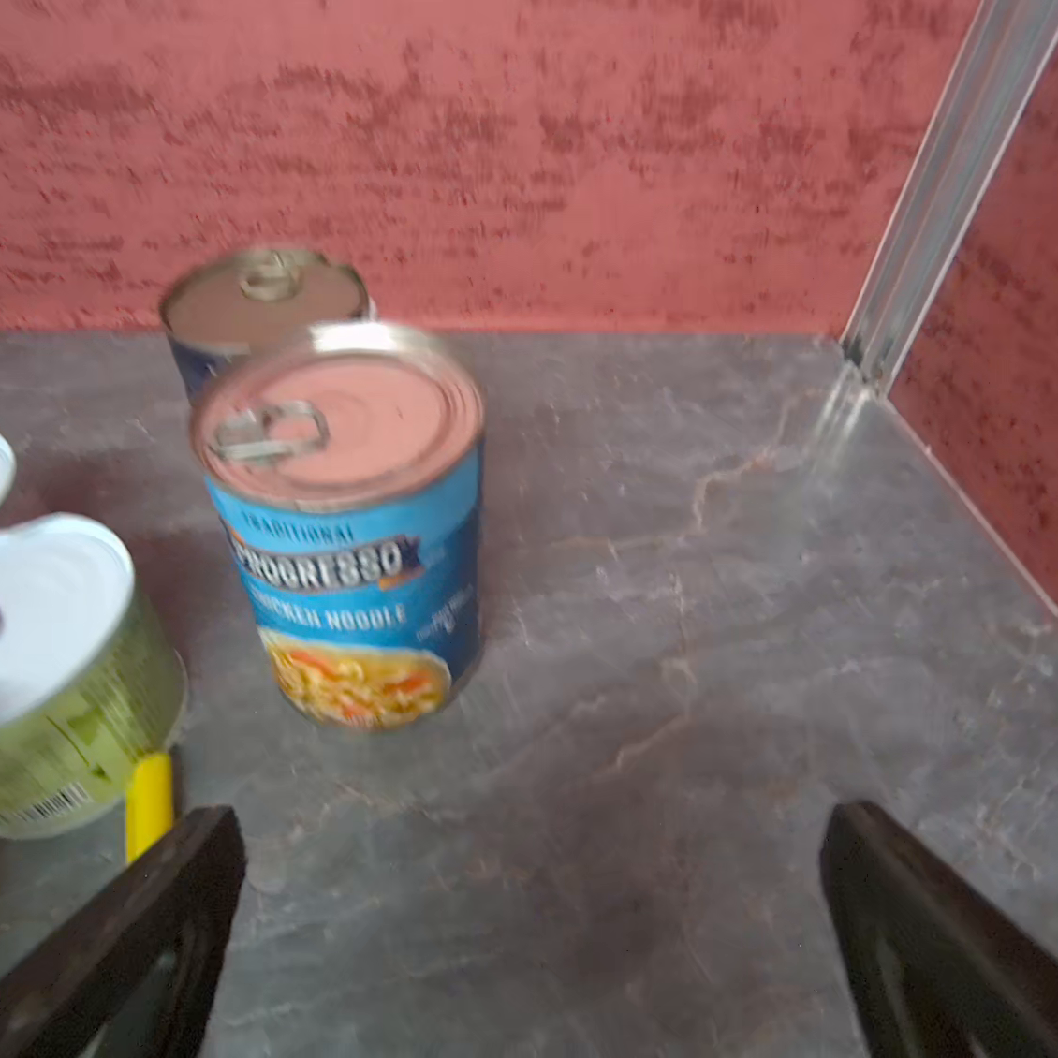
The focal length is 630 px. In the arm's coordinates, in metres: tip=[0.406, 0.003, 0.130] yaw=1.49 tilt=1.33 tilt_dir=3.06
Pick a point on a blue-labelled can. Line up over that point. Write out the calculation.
Blue-labelled can: pixel (336, 435)
Where the gripper would land: (513, 1042)
Error right in the image ≈ -0.055 m
Error up in the image ≈ 0.108 m
Image right, in the arm's axes = (cos(yaw), sin(yaw)) = (cos(1.49), sin(1.49)) = (0.081, 0.997)
Image up, in the arm's axes = (-sin(yaw), cos(yaw)) = (-0.997, 0.081)
Move = error right × image right + error up × image up = -0.055 × (0.081, 0.997) + 0.108 × (-0.997, 0.081) = (-0.112, -0.046) m
New position = tip + move = (0.406, 0.003) + (-0.112, -0.046) = (0.294, -0.043) m
Length of the move = √((-0.112)² + (-0.046)²) = 0.121 m
Lined up before the move (within 0.02 m)? 0.121 ≥ 0.02, so no
